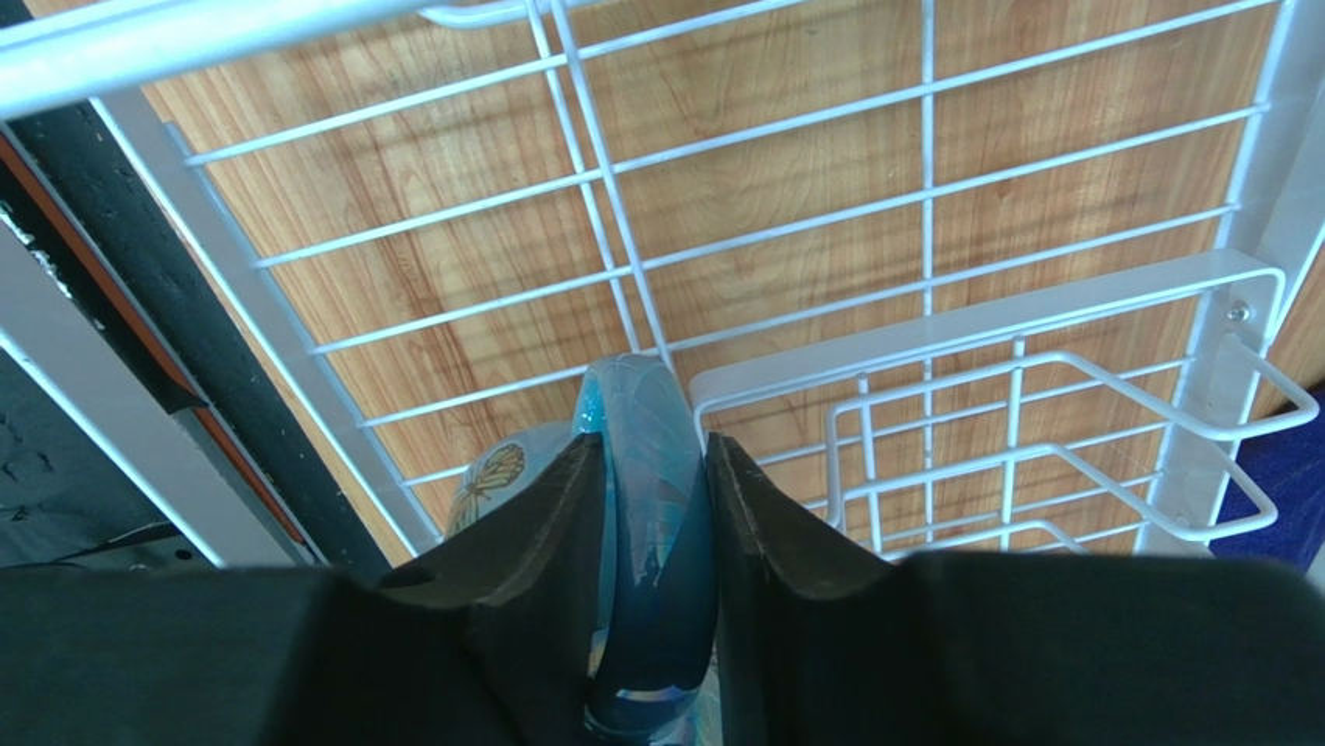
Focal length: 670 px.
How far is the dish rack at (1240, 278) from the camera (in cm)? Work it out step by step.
Real size: about 26.1 cm
Edges: (213, 278), (1302, 278)
Size in pixels = 1302 - 213 = 1089 px
Distance = focal length * real size / size in pixels = 670 * 26.1 / 1089 = 16.1 cm
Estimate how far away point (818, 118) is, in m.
0.197
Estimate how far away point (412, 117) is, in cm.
19.2
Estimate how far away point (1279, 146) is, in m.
0.167
